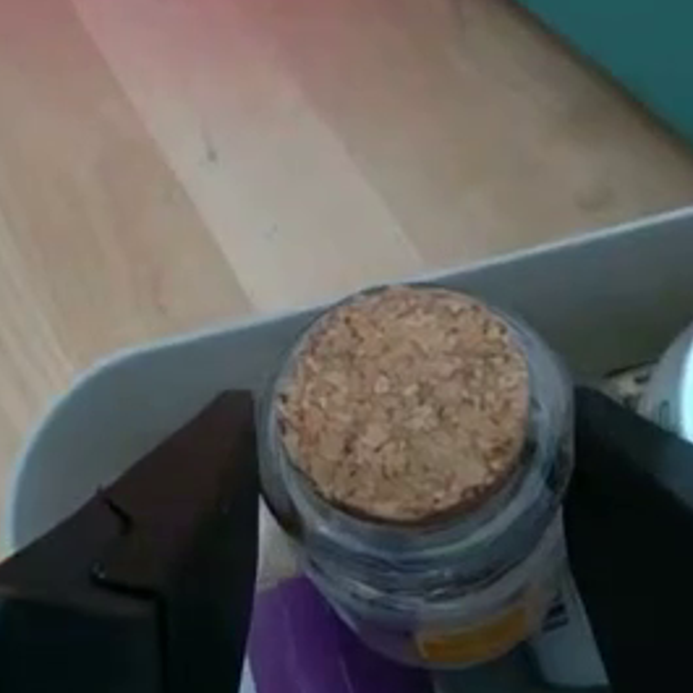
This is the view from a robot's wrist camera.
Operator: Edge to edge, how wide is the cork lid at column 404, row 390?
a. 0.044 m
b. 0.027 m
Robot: b.
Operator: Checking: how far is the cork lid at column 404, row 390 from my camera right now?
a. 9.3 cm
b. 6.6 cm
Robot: a.
